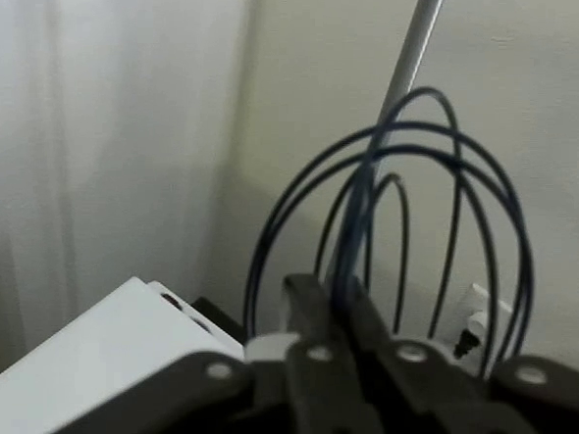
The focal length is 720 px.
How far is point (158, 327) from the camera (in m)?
0.624
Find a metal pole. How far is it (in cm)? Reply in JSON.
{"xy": [411, 54], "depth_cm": 47.7}
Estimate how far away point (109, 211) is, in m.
0.961
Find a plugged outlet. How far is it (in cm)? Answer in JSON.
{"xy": [468, 315], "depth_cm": 94.5}
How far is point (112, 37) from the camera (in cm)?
77.8
